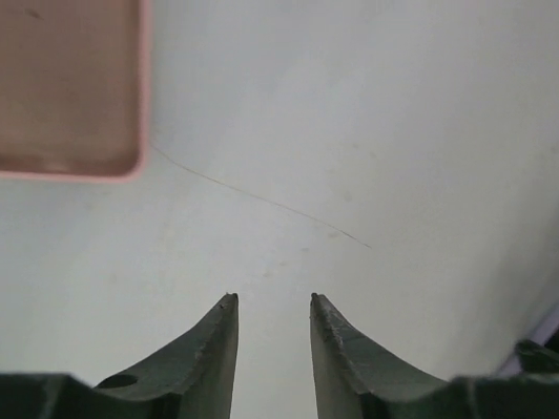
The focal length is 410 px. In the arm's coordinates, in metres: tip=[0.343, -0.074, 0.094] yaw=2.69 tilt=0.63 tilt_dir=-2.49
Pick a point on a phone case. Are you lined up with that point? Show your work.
Phone case: pixel (47, 74)
Going straight down, the gripper lands at: (227, 242)
Error right in the image ≈ -0.075 m
Error up in the image ≈ 0.084 m
Image right, in the arm's axes = (cos(yaw), sin(yaw)) = (cos(2.69), sin(2.69)) = (-0.900, 0.436)
Image up, in the arm's axes = (-sin(yaw), cos(yaw)) = (-0.436, -0.900)
Move = error right × image right + error up × image up = -0.075 × (-0.900, 0.436) + 0.084 × (-0.436, -0.900) = (0.031, -0.108) m
New position = tip + move = (0.343, -0.074) + (0.031, -0.108) = (0.374, -0.182) m
Length of the move = √(0.031² + (-0.108)²) = 0.112 m
Lined up (within 0.02 m)? 0.112 ≥ 0.02, so no
